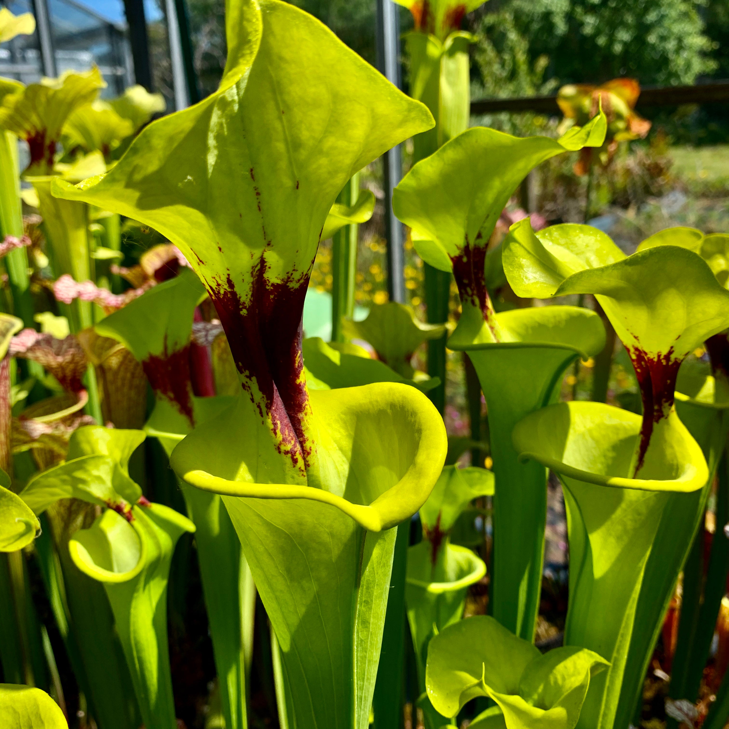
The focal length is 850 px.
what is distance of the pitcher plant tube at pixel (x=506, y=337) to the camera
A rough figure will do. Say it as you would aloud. Thirty-six centimetres
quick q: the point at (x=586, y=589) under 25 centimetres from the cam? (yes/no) No
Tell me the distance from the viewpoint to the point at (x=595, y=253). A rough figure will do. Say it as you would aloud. Thirty-two centimetres
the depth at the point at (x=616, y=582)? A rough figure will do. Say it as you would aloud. Thirty-three centimetres
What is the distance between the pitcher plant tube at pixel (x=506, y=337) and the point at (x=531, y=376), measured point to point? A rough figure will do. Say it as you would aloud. Two centimetres
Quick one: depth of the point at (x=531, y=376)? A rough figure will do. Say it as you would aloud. Thirty-five centimetres
